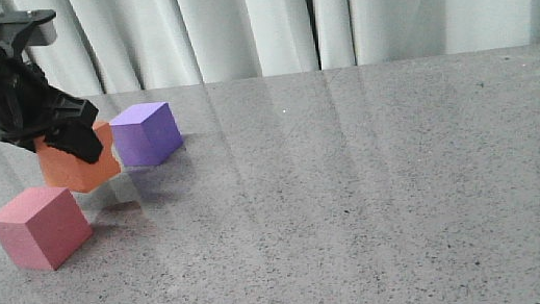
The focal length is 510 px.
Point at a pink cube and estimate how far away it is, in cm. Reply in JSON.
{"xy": [41, 227], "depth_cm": 47.9}
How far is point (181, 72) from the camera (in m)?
0.885
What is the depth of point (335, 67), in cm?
75.1
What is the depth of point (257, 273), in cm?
41.3
